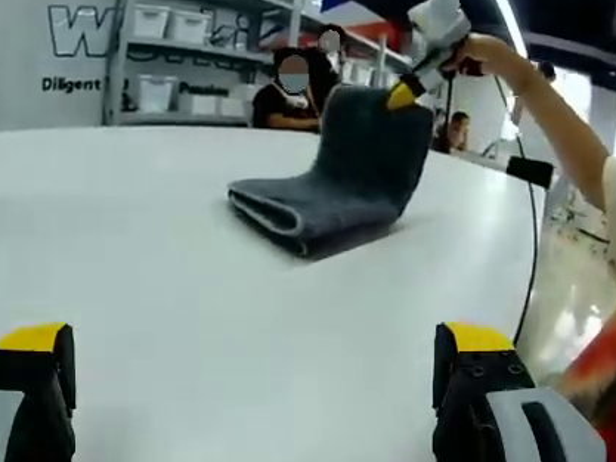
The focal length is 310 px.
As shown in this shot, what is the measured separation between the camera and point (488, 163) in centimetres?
277.4

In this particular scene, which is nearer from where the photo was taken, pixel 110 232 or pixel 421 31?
pixel 110 232

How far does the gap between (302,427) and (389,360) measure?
0.08 metres

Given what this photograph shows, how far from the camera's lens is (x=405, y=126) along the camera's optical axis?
16.78 inches

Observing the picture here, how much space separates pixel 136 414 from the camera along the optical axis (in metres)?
0.12

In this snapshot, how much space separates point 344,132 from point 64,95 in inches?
100.71

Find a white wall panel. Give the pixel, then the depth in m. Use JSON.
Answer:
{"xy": [24, 31], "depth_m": 1.264}

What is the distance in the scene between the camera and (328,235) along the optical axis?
1.206 feet

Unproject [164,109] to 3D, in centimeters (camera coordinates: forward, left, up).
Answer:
(211.2, 109.5, 93.1)

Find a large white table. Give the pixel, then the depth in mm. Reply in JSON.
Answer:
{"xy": [114, 281], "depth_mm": 203}

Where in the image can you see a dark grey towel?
[327,183]

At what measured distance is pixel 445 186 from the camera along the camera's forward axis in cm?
81.3

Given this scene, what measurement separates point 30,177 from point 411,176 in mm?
583

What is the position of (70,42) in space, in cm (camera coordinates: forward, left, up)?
(161.0, 185.2, 148.2)

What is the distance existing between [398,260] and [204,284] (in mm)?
207

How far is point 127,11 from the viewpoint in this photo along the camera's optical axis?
139.9 centimetres

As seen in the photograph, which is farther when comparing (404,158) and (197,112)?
(197,112)

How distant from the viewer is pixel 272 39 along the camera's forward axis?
2.94m

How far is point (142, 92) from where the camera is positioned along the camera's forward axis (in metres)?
1.91
